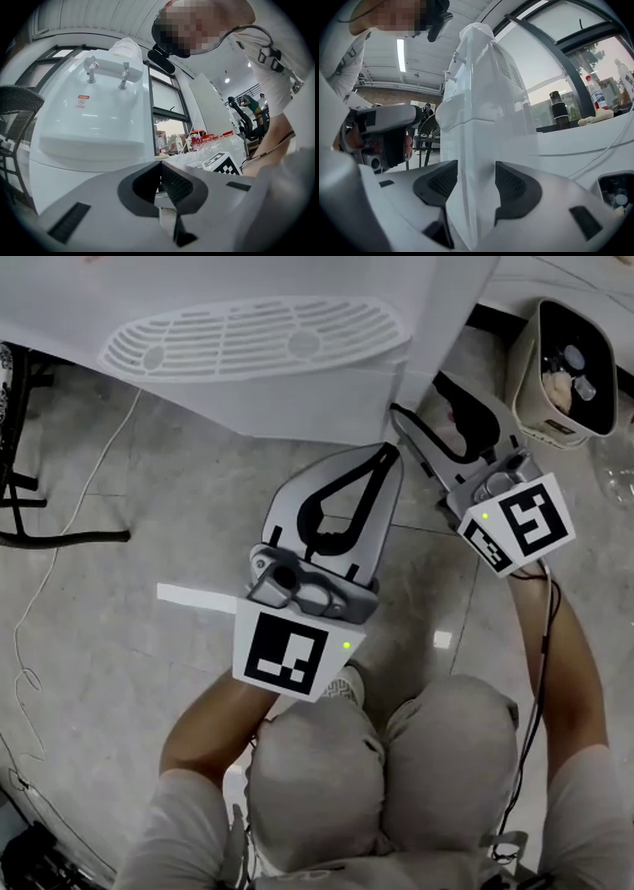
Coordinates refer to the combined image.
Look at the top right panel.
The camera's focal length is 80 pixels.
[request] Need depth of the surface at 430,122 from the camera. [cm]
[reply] 50.3
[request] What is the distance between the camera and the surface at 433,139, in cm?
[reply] 54.0
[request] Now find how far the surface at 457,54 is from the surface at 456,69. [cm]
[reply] 12.1
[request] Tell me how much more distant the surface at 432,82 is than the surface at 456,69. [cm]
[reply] 258.1
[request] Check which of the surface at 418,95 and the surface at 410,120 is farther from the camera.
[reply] surface at 418,95
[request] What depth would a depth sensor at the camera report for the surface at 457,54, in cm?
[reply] 22.2
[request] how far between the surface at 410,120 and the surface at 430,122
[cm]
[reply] 48.3
